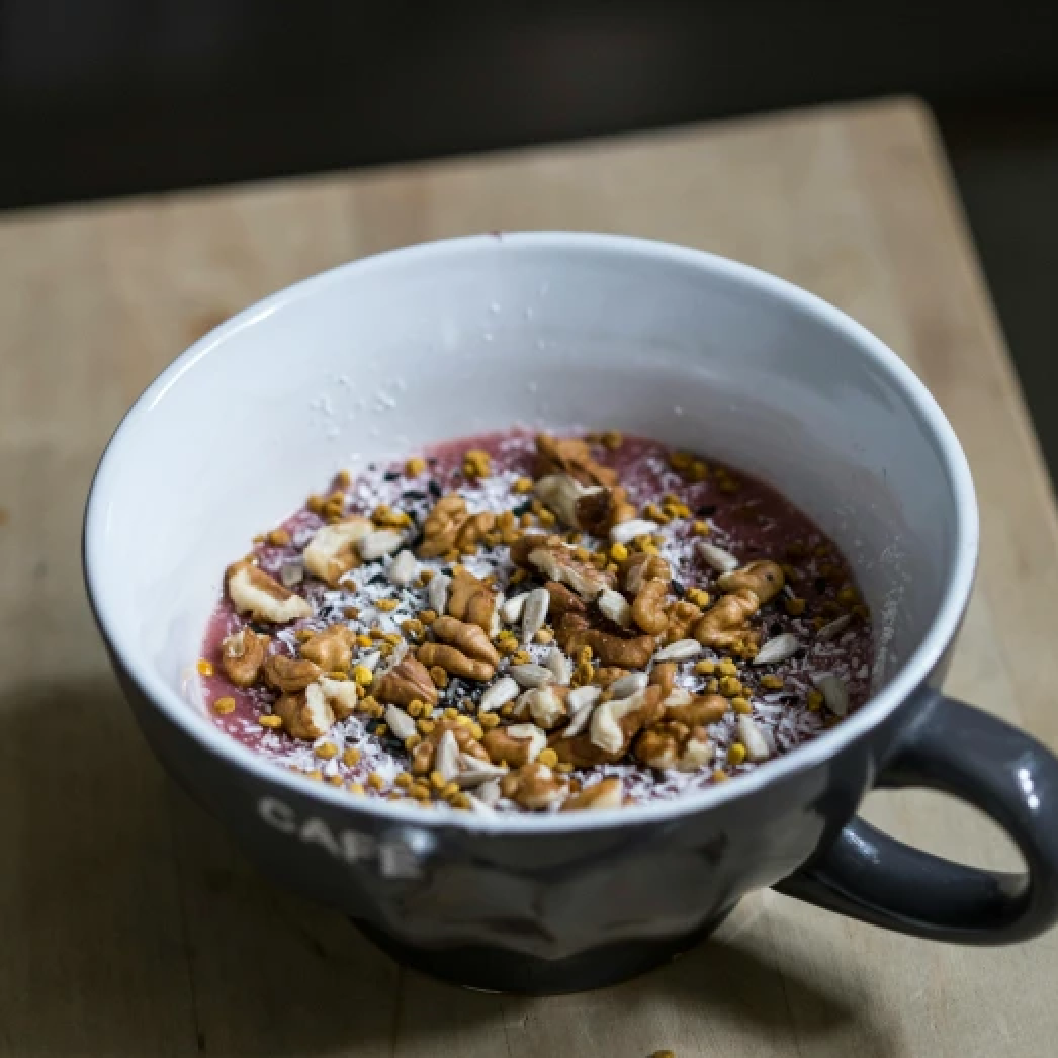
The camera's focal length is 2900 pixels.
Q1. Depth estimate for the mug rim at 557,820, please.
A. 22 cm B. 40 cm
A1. B

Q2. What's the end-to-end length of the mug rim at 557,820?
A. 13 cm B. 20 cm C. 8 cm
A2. A

